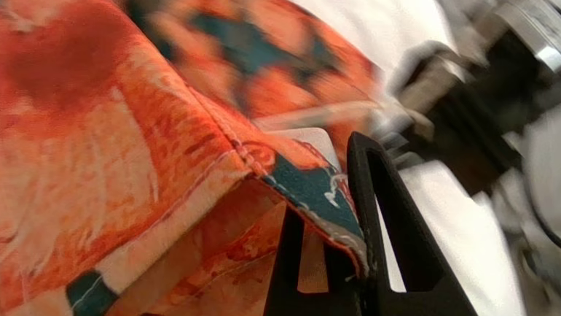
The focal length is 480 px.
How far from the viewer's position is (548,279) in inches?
62.73

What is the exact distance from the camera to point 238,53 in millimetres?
388

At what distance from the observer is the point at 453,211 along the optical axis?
0.518 metres

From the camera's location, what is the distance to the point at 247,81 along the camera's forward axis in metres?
0.382
